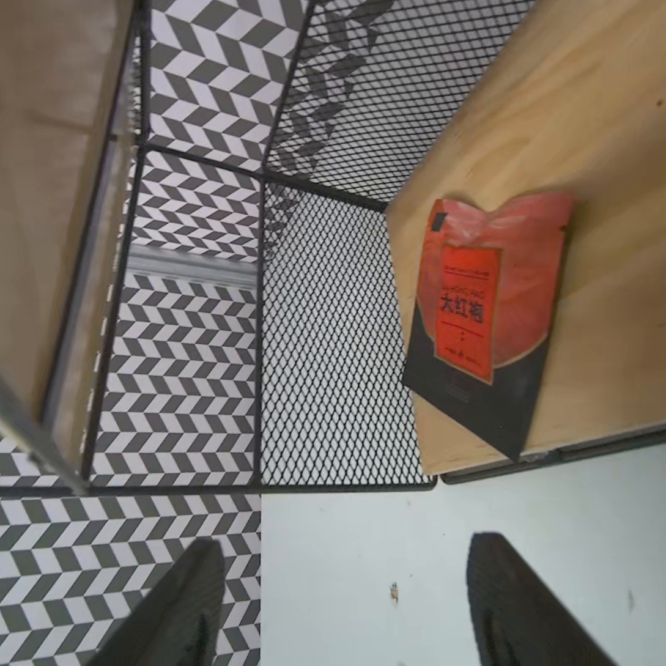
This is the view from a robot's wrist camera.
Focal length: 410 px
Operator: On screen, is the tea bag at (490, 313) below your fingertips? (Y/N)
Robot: N.
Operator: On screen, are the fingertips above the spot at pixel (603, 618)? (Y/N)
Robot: Y.
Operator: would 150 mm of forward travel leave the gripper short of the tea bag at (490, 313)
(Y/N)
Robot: N
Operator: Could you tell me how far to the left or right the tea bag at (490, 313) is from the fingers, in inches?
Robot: For the tea bag at (490, 313): 2.9 in right.
